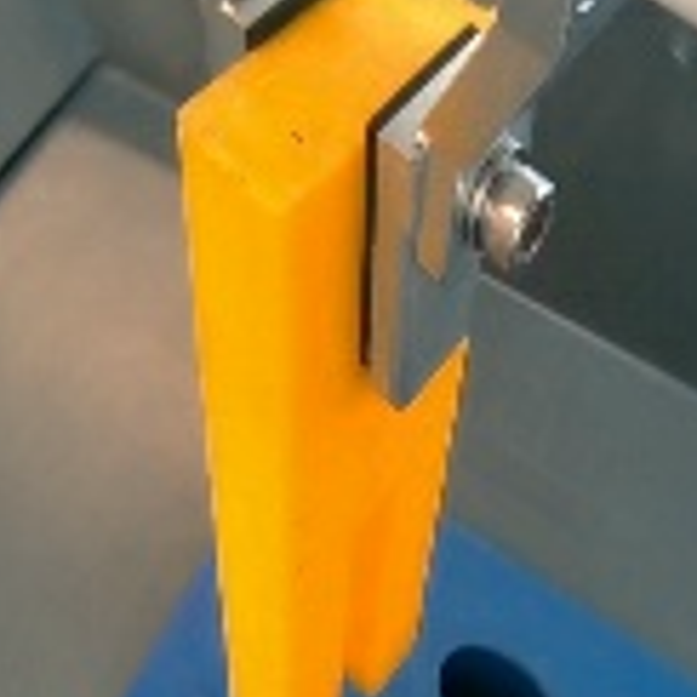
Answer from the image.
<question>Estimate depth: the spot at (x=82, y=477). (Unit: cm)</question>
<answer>42.2</answer>
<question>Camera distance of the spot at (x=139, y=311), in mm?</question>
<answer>472</answer>
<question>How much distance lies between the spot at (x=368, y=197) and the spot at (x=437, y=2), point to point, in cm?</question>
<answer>2.7</answer>
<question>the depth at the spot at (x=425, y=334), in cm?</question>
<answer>13.9</answer>
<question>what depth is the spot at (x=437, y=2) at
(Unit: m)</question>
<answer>0.134</answer>
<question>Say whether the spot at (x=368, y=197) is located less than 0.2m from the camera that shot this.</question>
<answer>yes</answer>
